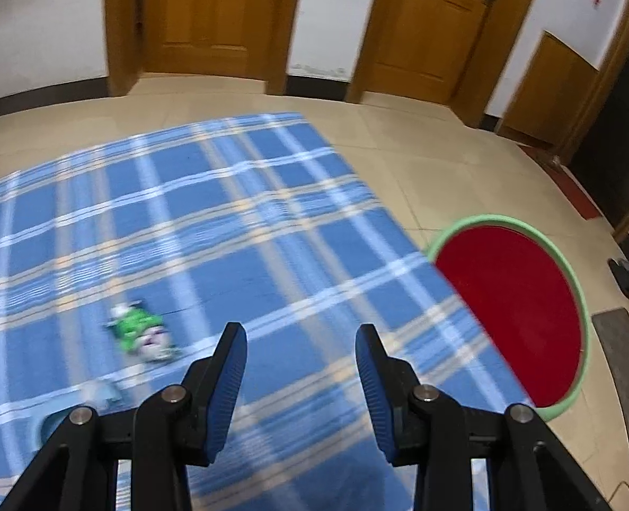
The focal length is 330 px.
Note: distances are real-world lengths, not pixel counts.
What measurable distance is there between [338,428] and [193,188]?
0.714 feet

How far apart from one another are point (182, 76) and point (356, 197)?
6.128 feet

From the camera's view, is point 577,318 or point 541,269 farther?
point 541,269

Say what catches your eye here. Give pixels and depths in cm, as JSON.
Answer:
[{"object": "blue plaid tablecloth", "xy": [224, 216], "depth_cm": 25.0}, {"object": "pale scrap", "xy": [100, 391], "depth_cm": 14.9}]

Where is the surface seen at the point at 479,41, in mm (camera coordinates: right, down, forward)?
(1116, -1414, 1617)

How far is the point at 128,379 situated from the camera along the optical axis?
0.519 feet

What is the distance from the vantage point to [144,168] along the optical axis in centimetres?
27.0

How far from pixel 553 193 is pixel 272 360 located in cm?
218.1

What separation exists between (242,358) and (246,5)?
74.03 inches

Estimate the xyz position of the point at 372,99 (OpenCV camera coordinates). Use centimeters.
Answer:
(35.6, -94.0, 179.8)

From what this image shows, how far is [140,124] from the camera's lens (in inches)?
49.31

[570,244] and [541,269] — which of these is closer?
[541,269]

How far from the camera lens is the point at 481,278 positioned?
422 millimetres

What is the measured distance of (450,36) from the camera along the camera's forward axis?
1623 mm

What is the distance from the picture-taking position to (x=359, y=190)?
0.300 m

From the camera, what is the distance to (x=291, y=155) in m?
0.318

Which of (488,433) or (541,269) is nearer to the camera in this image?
(488,433)

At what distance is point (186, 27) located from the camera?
1422 mm
